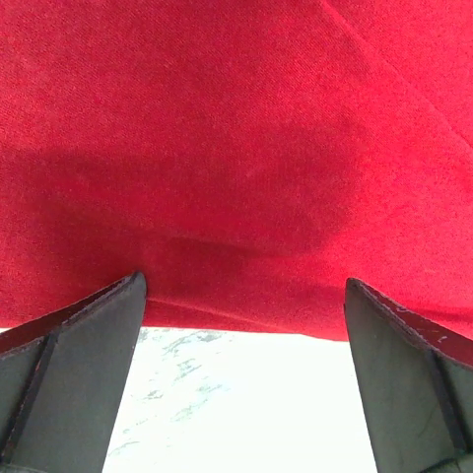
Sideways, where's the red cloth at pixel (252, 153) compared to the fingertips, in centimetres?
Right 0.3 centimetres.
Need depth of the red cloth at pixel (252, 153) from the camera. Measure in centimetres.
14.7 centimetres.
